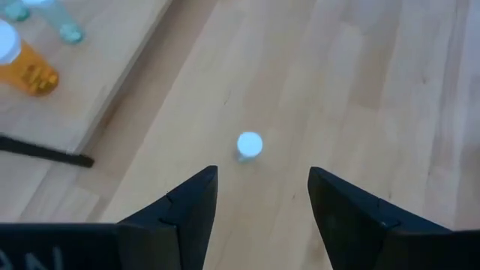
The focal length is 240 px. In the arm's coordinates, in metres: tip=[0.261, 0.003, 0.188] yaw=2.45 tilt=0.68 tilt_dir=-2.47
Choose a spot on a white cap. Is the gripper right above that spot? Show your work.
White cap: at (249, 142)
Going straight down, the gripper lands at: (225, 203)
Gap right in the image: about 0.018 m
Gap up in the image: about 0.058 m
Image right, in the arm's axes = (cos(yaw), sin(yaw)) = (cos(2.45), sin(2.45)) = (-0.770, 0.638)
Image up, in the arm's axes = (-sin(yaw), cos(yaw)) = (-0.638, -0.770)
Move = gap right * image right + gap up * image up = 0.018 * (-0.770, 0.638) + 0.058 * (-0.638, -0.770) = (-0.051, -0.033) m
New position = tip + move = (0.261, 0.003) + (-0.051, -0.033) = (0.210, -0.030) m
Length of the move = sqrt((-0.051)^2 + (-0.033)^2) = 0.061 m
Lined up (within 0.02 m)? 0.061 >= 0.02, so no
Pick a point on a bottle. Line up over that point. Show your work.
Bottle: at (27, 72)
Going straight down, the gripper lands at: (225, 203)
Gap right in the image: about -0.196 m
Gap up in the image: about 0.113 m
Image right, in the arm's axes = (cos(yaw), sin(yaw)) = (cos(2.45), sin(2.45)) = (-0.770, 0.638)
Image up, in the arm's axes = (-sin(yaw), cos(yaw)) = (-0.638, -0.770)
Move = gap right * image right + gap up * image up = -0.196 * (-0.770, 0.638) + 0.113 * (-0.638, -0.770) = (0.079, -0.212) m
New position = tip + move = (0.261, 0.003) + (0.079, -0.212) = (0.340, -0.209) m
Length of the move = sqrt(0.079^2 + (-0.212)^2) = 0.226 m
Lined up already (within 0.02 m)? 0.226 >= 0.02, so no
